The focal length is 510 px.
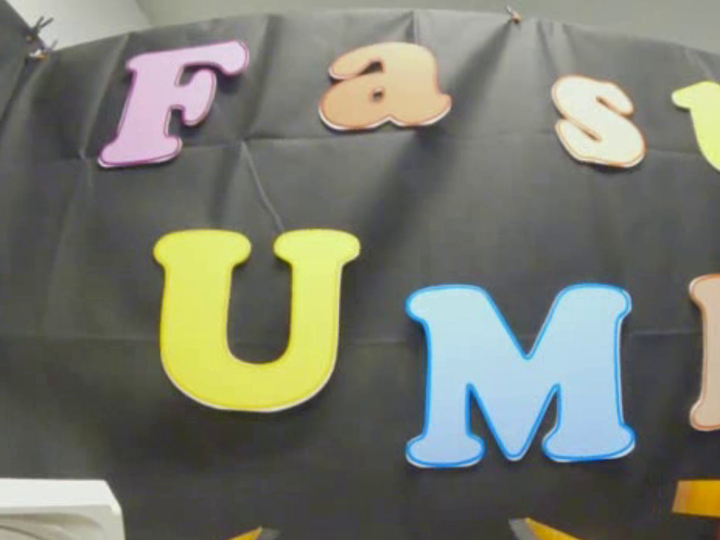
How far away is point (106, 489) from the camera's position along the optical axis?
342mm

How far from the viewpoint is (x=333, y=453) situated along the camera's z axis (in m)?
0.719

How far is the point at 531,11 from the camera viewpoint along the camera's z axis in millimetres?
2076

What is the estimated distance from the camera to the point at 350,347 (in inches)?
30.17

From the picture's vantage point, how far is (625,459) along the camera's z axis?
26.93 inches

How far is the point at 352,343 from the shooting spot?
769 millimetres

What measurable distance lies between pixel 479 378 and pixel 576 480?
26.0 cm

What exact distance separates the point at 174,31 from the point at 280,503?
117.6 cm

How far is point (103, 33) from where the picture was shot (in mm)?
1868

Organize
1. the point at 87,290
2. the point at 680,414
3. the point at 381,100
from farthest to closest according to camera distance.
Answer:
1. the point at 381,100
2. the point at 87,290
3. the point at 680,414

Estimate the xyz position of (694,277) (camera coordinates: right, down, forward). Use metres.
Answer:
(0.612, 0.000, 0.765)

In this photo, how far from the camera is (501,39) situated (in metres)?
0.970

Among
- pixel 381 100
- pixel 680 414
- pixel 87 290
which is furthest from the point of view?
pixel 381 100

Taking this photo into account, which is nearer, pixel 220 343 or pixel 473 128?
pixel 220 343

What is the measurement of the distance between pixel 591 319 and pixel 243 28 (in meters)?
1.021

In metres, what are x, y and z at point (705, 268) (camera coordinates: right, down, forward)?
(0.642, -0.021, 0.769)

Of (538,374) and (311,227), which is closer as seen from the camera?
(538,374)

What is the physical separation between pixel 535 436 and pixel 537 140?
0.600 metres

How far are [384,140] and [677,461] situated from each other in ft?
2.764

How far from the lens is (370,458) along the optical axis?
716 mm

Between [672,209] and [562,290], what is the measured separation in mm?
315

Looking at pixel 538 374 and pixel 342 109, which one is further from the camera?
pixel 342 109

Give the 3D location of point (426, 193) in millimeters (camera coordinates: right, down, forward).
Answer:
(114, -151, 843)
